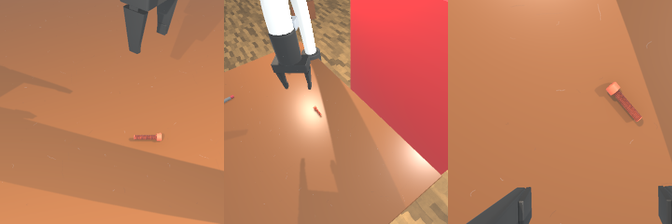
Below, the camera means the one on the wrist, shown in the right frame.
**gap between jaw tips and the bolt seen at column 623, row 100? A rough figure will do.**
It's 15 cm.

